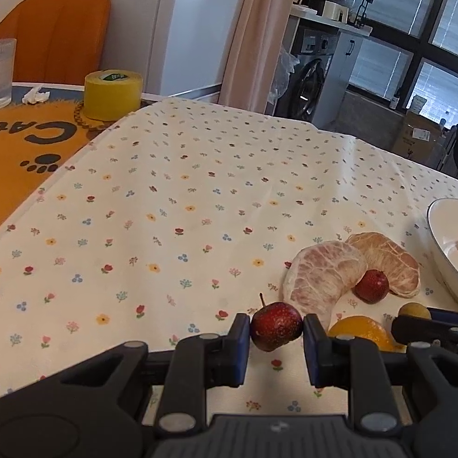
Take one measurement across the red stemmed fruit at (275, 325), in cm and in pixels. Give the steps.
Real size ~ 2.4 cm
Endpoints: (267, 352), (284, 302)
Size in the image = sqrt((284 - 267)**2 + (352 - 302)**2) = 53 px
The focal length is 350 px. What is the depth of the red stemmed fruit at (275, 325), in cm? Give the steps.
Distance from the camera = focal length * real size / size in the image = 350 * 2.4 / 53 = 15.8 cm
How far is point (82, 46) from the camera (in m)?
0.71
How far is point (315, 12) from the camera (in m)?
1.44
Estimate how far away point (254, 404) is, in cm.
16.8
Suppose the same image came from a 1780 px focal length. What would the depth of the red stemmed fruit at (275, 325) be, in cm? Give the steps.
Distance from the camera = focal length * real size / size in the image = 1780 * 2.4 / 53 = 80.6 cm
